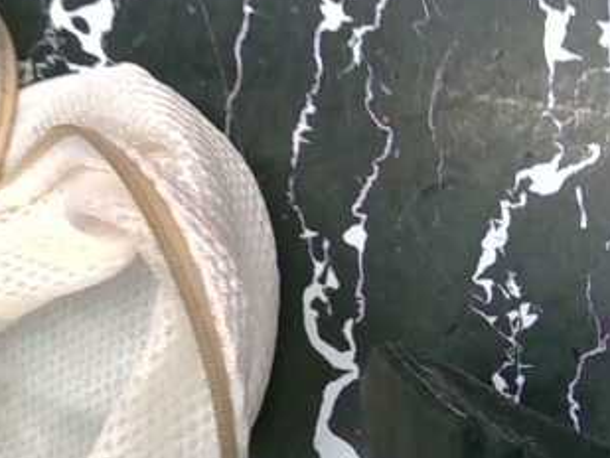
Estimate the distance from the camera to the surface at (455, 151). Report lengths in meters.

~0.260 metres.

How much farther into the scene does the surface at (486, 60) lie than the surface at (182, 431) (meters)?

~0.036 metres.

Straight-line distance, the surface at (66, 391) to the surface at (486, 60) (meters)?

~0.178 metres.

